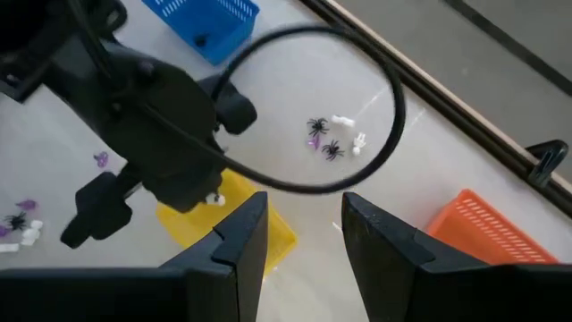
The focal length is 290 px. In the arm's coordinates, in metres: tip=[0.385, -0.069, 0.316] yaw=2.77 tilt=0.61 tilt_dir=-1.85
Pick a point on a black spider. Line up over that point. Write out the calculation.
Black spider: pixel (331, 148)
Going straight down, the gripper lands at: (305, 226)
Error right in the image ≈ 0.040 m
Error up in the image ≈ 0.117 m
Image right, in the arm's axes = (cos(yaw), sin(yaw)) = (cos(2.77), sin(2.77)) = (-0.932, 0.363)
Image up, in the arm's axes = (-sin(yaw), cos(yaw)) = (-0.363, -0.932)
Move = error right × image right + error up × image up = 0.040 × (-0.932, 0.363) + 0.117 × (-0.363, -0.932) = (-0.080, -0.095) m
Goal = tip + move = (0.385, -0.069) + (-0.080, -0.095) = (0.305, -0.164) m
Length of the move = √((-0.080)² + (-0.095)²) = 0.124 m
Lined up before moving (within 0.02 m)? 0.124 ≥ 0.02, so no
